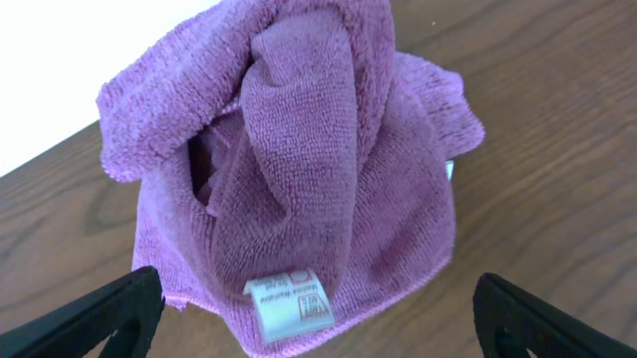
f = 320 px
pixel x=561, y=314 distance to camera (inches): 2.7
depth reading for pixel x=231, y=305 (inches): 4.6
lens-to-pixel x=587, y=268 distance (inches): 6.8
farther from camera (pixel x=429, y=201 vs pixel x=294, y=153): pixel x=429, y=201
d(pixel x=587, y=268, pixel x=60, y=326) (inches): 9.0
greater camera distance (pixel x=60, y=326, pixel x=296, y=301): pixel x=296, y=301
